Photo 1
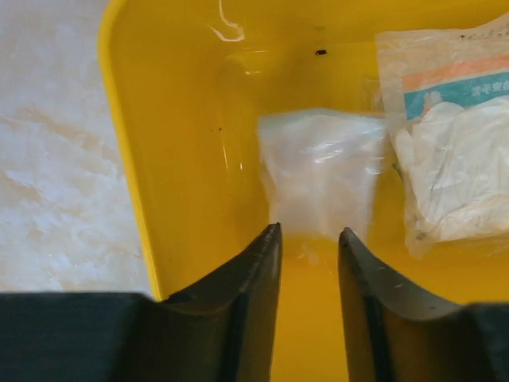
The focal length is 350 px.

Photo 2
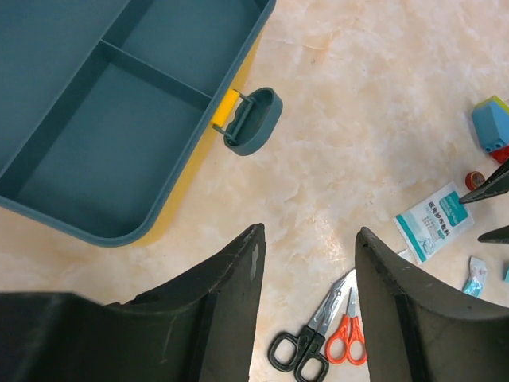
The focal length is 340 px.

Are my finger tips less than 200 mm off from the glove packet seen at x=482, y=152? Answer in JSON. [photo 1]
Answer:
{"result": true}
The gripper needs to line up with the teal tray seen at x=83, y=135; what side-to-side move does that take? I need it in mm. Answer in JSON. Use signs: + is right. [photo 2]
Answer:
{"right_mm": -140}
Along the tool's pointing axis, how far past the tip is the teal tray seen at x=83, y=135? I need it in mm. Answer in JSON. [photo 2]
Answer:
{"result_mm": 82}
